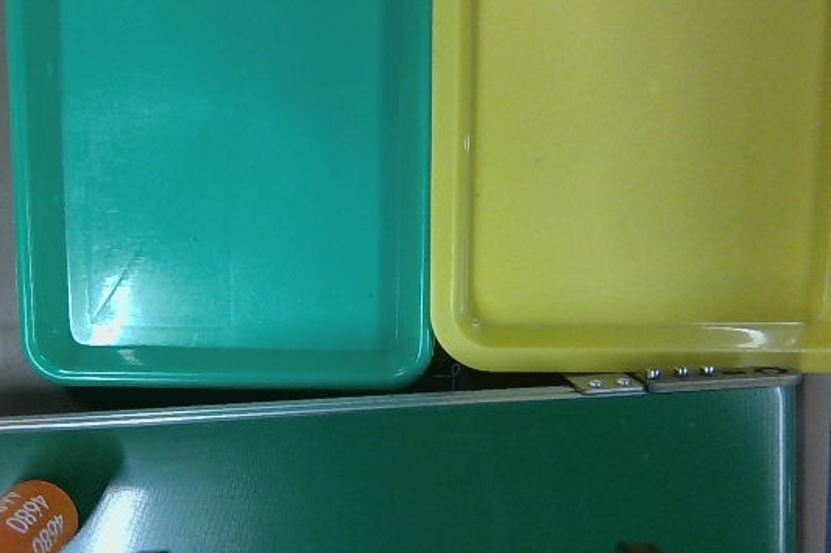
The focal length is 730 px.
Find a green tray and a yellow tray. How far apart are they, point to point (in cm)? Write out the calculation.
Green tray: pixel (219, 84), depth ≈ 44.3 cm
Yellow tray: pixel (632, 88), depth ≈ 43.0 cm
Gap across the image ≈ 24.7 cm
Depth gap = 44.3 − 43.0 = 1.3 cm
Straight-line distance = √(gap across the image² + depth gap²) = √(24.7² + 1.3²) = 24.7 cm
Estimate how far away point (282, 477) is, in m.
0.400
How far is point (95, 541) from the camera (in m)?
0.411
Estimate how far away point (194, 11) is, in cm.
43.8
